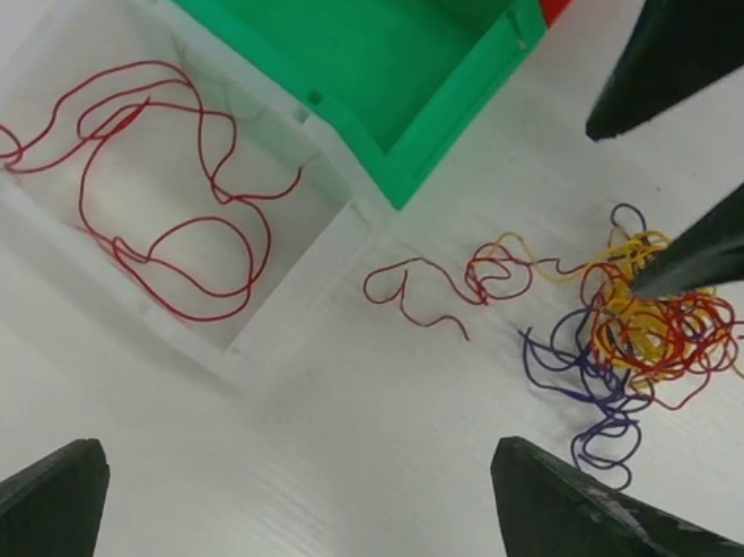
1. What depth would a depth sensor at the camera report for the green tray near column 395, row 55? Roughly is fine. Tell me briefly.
That's 376 mm.
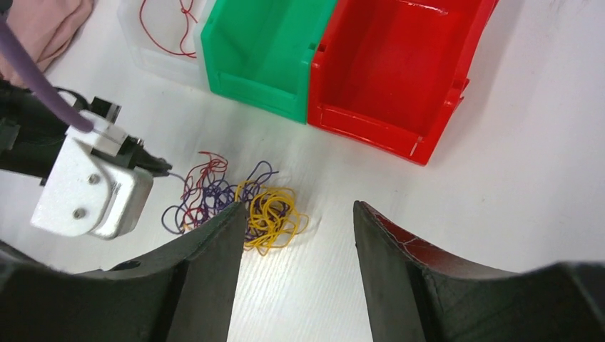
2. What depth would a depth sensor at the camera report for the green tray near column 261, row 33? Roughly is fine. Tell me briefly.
That's 365 mm.
